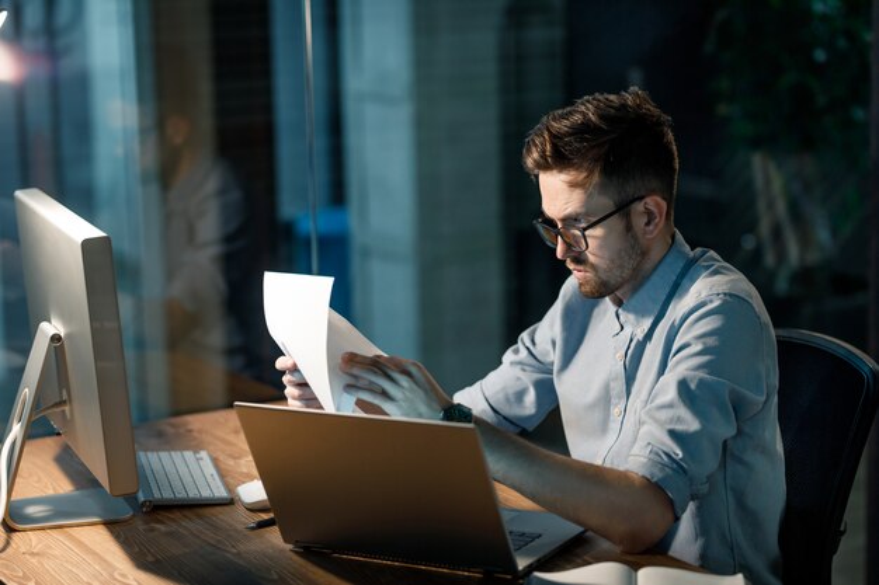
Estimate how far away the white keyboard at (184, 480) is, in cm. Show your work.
Edges: (137, 498), (229, 491)
True span ≈ 14.8 cm
Apparent span = √((229 − 137)² + (498 − 491)²) = 92 px
Focal length ≈ 1860 px
Depth = focal length × true span / apparent span = 1860 × 14.8 / 92 = 299.2 cm
